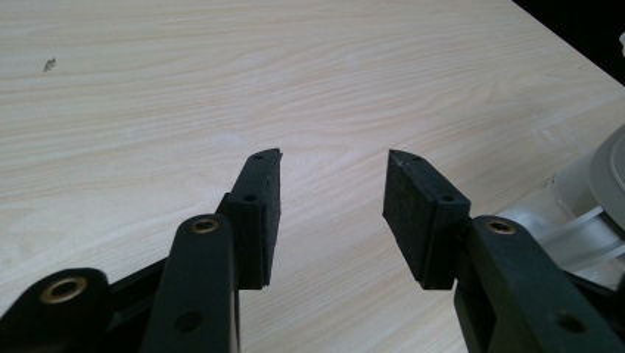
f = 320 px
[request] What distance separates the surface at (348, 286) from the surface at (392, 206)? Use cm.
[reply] 11.1 cm.
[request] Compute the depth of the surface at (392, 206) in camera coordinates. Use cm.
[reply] 10.8 cm.
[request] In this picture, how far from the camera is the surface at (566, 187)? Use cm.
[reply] 18.7 cm.
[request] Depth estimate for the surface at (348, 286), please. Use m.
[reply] 0.202 m.
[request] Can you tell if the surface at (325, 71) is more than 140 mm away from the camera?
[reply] Yes.
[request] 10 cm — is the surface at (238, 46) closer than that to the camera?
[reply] No.
